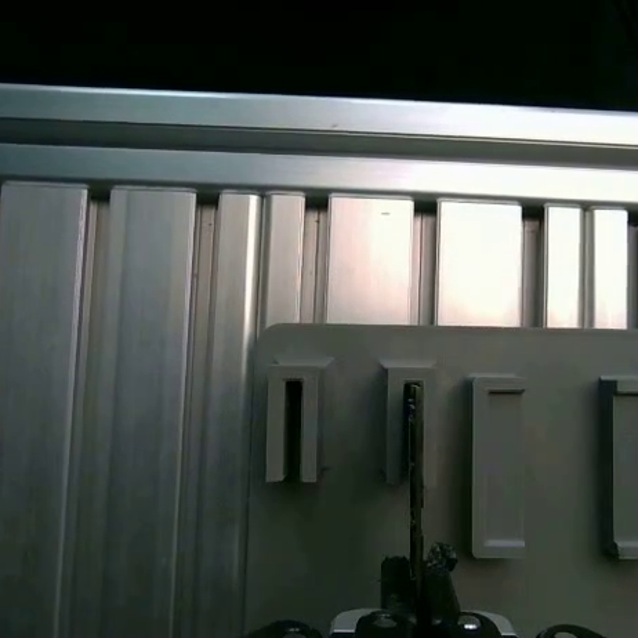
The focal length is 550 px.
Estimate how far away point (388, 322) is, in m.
0.195
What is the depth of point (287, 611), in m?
0.185
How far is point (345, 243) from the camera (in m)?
0.197
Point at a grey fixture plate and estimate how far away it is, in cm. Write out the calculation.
Location: (573, 442)
Endpoints: (528, 635), (534, 330)
Size in the image = sqrt((534 - 528)^2 + (635 - 330)^2) = 305 px
True size ≈ 10.5 cm
Distance from the camera = focal length * true size / size in the image = 550 * 10.5 / 305 = 18.9 cm
